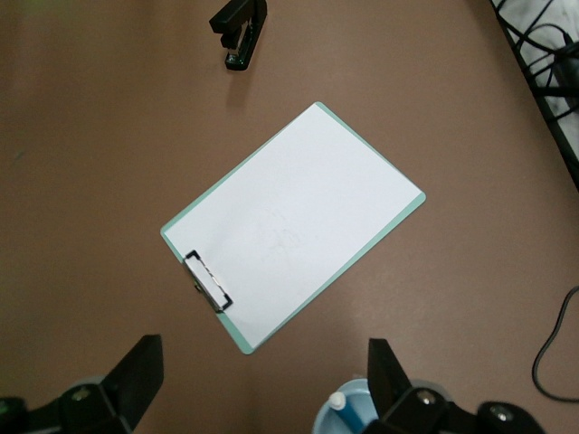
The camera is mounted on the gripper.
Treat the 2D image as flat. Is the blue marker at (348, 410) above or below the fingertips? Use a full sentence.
In the 2D image, the blue marker at (348, 410) is below the fingertips.
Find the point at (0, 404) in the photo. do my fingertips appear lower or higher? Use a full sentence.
The fingertips are higher in the photo.
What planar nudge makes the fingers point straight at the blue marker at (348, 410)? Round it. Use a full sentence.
Getting the TCP in line with the blue marker at (348, 410) takes 7 cm to the right and 14 cm down.
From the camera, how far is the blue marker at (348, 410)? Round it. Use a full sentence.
The depth at the blue marker at (348, 410) is 32 cm.
